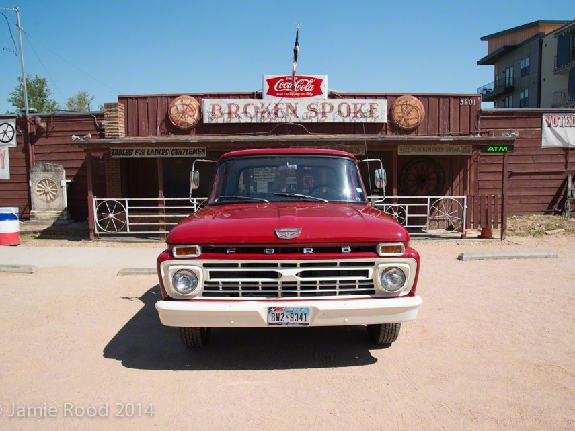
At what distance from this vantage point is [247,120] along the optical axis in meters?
12.7

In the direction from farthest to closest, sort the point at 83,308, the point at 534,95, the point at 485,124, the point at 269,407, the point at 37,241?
the point at 534,95, the point at 485,124, the point at 37,241, the point at 83,308, the point at 269,407

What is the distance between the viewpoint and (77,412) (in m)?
3.01

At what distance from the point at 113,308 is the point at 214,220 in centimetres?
272

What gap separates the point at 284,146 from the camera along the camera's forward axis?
12.0 meters

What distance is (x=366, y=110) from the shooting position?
1262 centimetres

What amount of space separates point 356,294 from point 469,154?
33.0 feet

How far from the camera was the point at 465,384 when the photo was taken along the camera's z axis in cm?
333

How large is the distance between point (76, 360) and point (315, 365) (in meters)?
2.10

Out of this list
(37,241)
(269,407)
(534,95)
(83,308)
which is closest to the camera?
(269,407)

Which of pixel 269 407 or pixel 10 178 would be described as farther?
pixel 10 178

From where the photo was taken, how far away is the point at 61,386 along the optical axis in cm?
341

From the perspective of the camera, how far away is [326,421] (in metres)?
2.84

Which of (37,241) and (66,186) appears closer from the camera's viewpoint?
(37,241)

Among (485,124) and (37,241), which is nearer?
(37,241)

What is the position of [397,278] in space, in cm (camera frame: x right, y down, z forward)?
(86, 50, 345)

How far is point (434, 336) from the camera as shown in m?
4.42

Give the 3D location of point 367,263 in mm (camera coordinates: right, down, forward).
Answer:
(627, 379, 3432)

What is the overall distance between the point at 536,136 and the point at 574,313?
10730 millimetres

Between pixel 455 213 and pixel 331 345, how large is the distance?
1002cm

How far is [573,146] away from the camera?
13984 millimetres

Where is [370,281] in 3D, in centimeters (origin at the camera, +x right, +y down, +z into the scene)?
(65, 52, 346)

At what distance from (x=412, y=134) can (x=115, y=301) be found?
9838 mm
